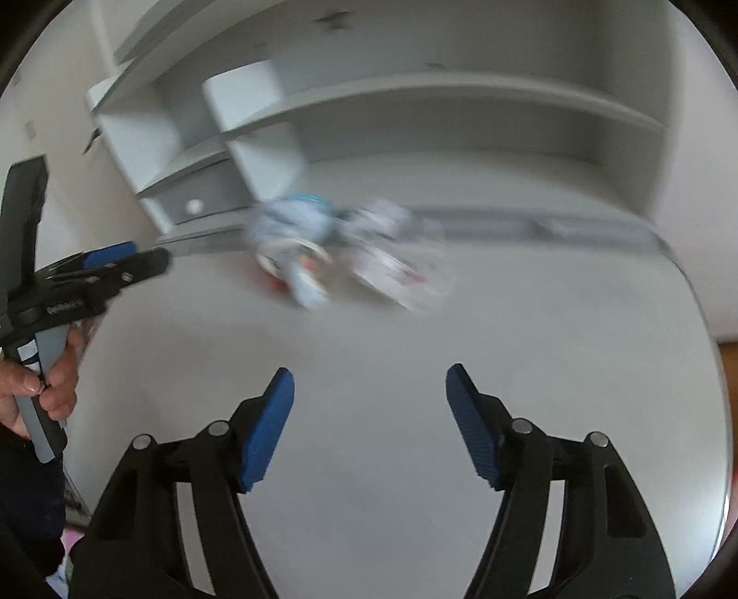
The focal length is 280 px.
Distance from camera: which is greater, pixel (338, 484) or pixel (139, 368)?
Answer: pixel (139, 368)
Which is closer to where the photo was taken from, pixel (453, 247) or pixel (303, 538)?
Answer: pixel (303, 538)
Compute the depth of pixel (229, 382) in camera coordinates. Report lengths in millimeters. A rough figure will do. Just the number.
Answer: 198
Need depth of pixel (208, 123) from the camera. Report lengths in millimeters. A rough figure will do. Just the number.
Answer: 372
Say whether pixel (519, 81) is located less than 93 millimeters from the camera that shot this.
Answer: No
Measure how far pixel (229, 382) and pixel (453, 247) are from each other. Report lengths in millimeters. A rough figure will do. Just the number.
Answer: 218
